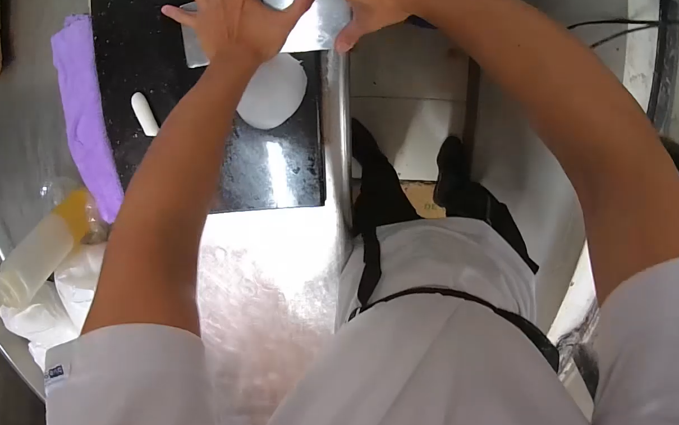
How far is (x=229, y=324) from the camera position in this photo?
61.3cm

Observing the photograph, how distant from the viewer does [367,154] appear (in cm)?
125.7

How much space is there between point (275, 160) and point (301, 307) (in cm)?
28.5

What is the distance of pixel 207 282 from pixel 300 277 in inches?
19.61

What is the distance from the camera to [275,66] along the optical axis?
387 millimetres

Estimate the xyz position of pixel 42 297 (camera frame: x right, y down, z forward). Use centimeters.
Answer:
(-63.5, 14.1, 51.3)

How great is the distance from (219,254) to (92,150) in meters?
0.278

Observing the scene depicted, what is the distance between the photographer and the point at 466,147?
124.8 cm

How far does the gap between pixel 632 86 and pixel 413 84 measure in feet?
2.966

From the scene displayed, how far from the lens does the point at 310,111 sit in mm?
421

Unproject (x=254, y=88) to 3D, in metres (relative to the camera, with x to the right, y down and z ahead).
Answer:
(-0.103, -0.155, 0.398)

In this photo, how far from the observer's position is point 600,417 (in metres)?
0.120

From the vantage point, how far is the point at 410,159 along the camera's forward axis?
4.339ft

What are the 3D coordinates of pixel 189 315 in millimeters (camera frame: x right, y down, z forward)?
(-97, 62, 198)

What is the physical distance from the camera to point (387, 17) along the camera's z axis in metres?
0.306

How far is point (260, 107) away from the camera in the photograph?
0.410 m
